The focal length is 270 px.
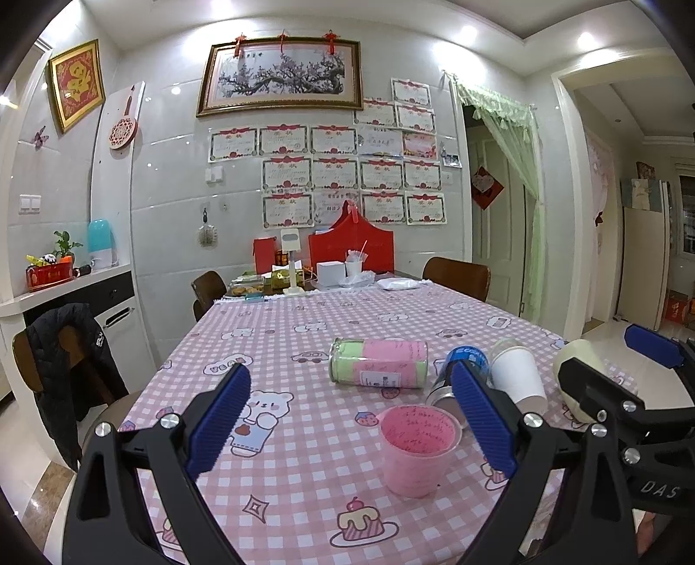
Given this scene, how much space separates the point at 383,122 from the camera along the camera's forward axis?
1365mm

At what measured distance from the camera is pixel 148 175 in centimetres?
110.3

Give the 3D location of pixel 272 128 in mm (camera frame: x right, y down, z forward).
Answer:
(-422, -889, 1233)

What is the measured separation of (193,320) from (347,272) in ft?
3.118

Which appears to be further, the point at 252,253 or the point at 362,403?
the point at 252,253

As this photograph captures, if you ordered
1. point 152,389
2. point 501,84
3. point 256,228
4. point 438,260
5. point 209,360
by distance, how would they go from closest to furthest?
point 152,389 → point 209,360 → point 438,260 → point 256,228 → point 501,84

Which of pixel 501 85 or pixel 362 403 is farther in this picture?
pixel 501 85

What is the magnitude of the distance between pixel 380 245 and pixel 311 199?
0.452m

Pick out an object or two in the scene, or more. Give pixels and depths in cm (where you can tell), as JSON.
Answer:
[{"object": "pink translucent cup", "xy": [419, 448]}, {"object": "black jacket", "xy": [52, 366]}, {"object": "pink checked tablecloth", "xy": [304, 322], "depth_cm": 66.0}]

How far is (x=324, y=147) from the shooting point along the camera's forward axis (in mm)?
1327

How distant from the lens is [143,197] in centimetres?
112.3

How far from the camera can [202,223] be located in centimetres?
125.6

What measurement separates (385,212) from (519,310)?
1641 mm

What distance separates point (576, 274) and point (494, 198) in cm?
101.7

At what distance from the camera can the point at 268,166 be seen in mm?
1279

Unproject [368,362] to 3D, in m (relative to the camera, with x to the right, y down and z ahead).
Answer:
(0.025, 0.095, 0.346)

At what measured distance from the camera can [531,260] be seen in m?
1.916

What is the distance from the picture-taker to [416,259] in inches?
62.81
